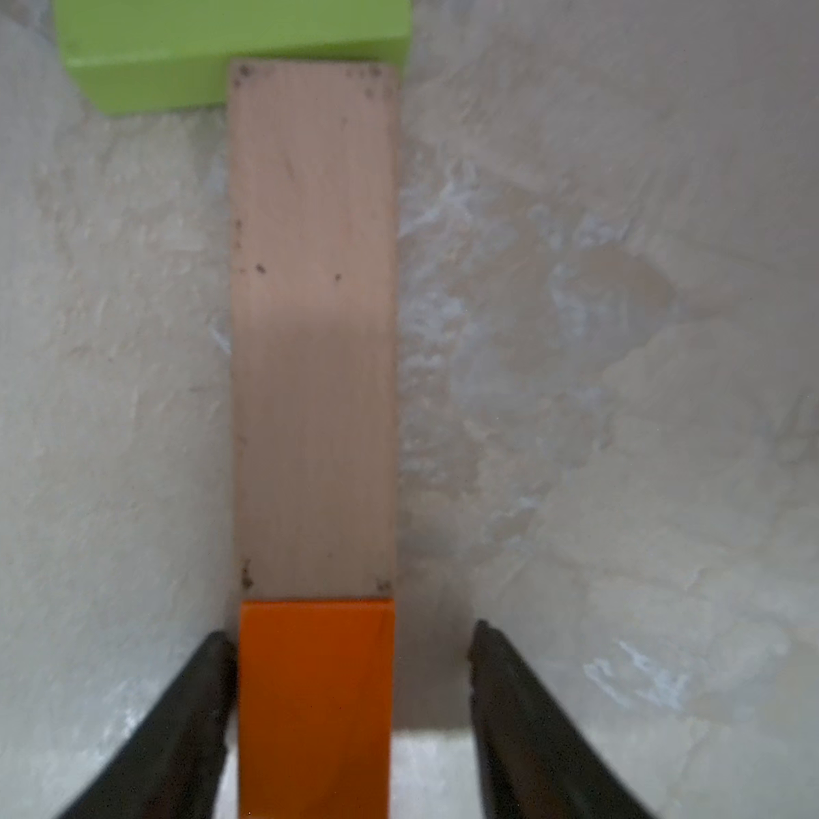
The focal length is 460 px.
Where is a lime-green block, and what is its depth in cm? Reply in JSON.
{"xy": [145, 52], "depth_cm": 7.8}
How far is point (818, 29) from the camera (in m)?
0.099
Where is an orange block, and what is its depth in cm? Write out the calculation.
Pixel: (313, 646)
Endpoints: (238, 709), (391, 709)
Span in the image = 391 - 238 = 153 px
Actual span ≈ 2.8 cm
Depth = focal length * actual span / span in the image = 460 * 2.8 / 153 = 8.4 cm
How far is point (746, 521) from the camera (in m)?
0.103
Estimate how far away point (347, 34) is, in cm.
7.9
